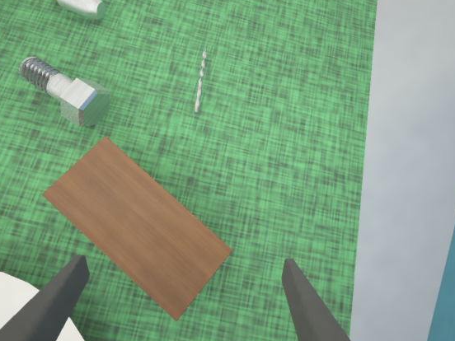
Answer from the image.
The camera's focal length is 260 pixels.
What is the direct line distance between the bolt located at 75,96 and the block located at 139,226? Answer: The direct distance between the bolt located at 75,96 and the block located at 139,226 works out to 0.102 meters.
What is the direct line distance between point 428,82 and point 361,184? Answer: The direct distance between point 428,82 and point 361,184 works out to 0.133 meters.
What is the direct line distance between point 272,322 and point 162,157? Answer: The direct distance between point 272,322 and point 162,157 works out to 0.149 meters.
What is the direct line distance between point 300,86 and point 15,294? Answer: The direct distance between point 300,86 and point 15,294 works out to 0.265 meters.
